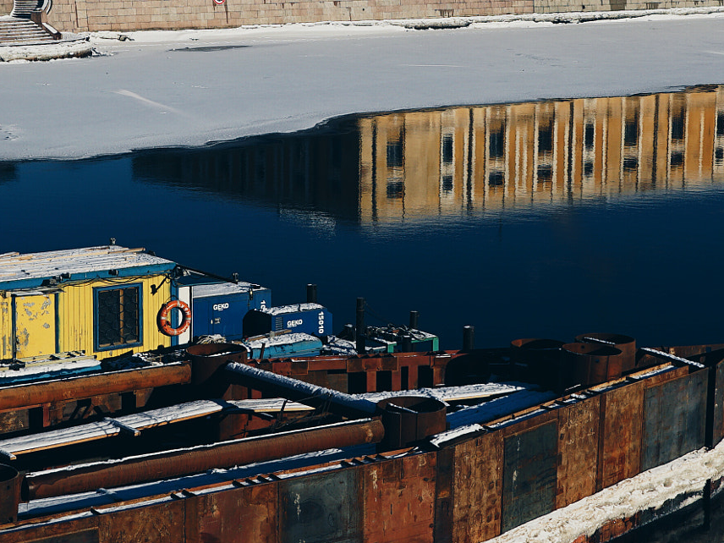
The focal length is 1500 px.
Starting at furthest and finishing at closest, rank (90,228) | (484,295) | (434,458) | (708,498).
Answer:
(90,228)
(484,295)
(708,498)
(434,458)

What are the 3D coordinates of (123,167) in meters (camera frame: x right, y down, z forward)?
(-7.96, -3.46, 49.86)

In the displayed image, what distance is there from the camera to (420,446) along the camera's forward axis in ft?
64.8

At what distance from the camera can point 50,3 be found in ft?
258

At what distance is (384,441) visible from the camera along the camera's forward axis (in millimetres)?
20475

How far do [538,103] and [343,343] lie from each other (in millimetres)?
38991

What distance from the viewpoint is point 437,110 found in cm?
6247

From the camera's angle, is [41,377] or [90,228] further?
[90,228]

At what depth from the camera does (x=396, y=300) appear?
1306 inches

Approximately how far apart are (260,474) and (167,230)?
2135 cm

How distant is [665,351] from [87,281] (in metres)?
9.54

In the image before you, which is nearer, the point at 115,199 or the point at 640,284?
the point at 640,284

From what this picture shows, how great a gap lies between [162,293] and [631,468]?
313 inches

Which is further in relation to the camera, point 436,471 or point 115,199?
point 115,199

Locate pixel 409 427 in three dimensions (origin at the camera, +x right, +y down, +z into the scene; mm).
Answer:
(633, 2078, 20181)

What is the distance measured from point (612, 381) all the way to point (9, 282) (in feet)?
30.9

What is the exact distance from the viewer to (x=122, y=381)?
21904 mm

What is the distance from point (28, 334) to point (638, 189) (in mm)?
27724

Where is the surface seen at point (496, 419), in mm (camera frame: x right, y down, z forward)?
(1888, 2091, 21402)

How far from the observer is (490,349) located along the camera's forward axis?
26.2 m

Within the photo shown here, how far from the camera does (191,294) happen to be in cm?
2727

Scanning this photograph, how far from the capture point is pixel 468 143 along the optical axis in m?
55.3

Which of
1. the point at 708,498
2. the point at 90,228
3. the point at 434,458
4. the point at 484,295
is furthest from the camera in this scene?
the point at 90,228
